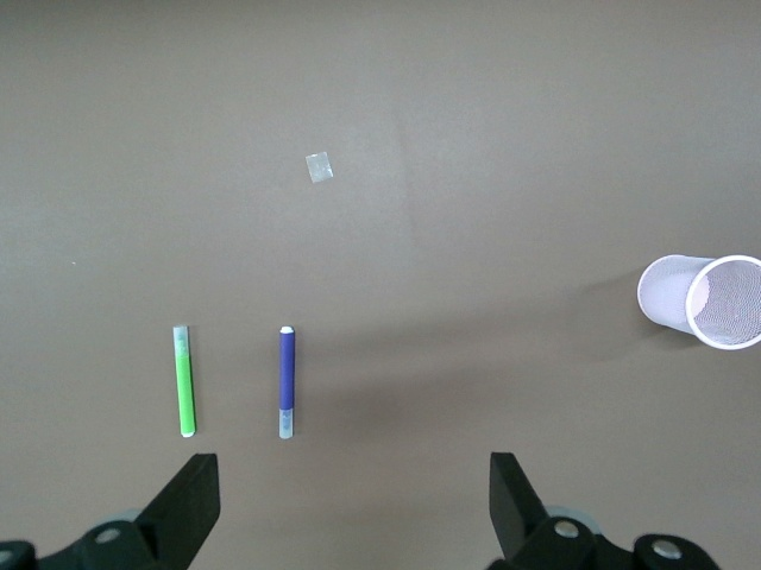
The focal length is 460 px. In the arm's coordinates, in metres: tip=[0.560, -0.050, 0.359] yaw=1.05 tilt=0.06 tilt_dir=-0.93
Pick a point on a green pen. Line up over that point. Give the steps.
Green pen: pixel (181, 331)
Going straight down, the gripper lands at: (382, 300)
Gap right in the picture ≈ -0.232 m
Gap up in the picture ≈ -0.032 m
Picture right, in the arm's axes = (cos(yaw), sin(yaw)) = (cos(1.05), sin(1.05)) = (0.498, 0.867)
Picture up, in the arm's axes = (-sin(yaw), cos(yaw)) = (-0.867, 0.498)
Move = gap right * picture right + gap up * picture up = -0.232 * (0.498, 0.867) + (-0.032) * (-0.867, 0.498) = (-0.088, -0.217) m
Goal = tip + move = (0.560, -0.050) + (-0.088, -0.217) = (0.472, -0.267) m
Length of the move = sqrt((-0.088)^2 + (-0.217)^2) = 0.234 m
Lined up before the move (within 0.02 m)? 0.234 >= 0.02, so no
